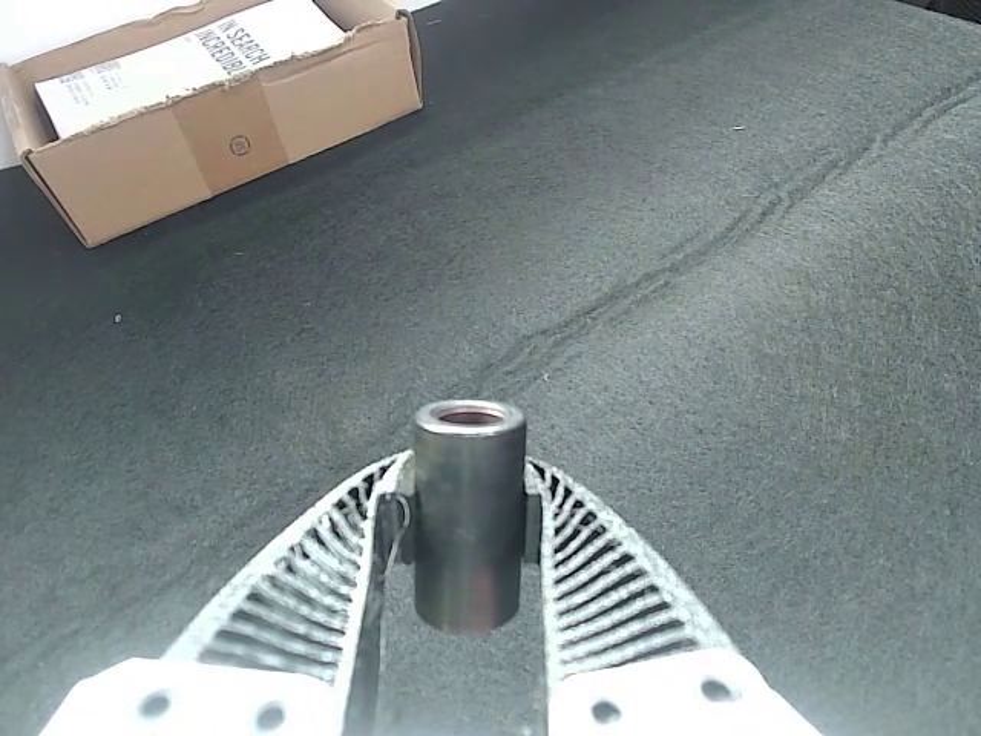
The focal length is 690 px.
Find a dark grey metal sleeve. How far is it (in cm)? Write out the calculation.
Pixel: (468, 529)
Endpoints: (469, 400), (469, 632)
Span in the image = 632 - 400 = 232 px
Actual span ≈ 3.9 cm
Depth = focal length * actual span / span in the image = 690 * 3.9 / 232 = 11.6 cm
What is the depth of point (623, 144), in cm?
33.7
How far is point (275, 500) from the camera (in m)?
0.230
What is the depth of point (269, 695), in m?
0.074
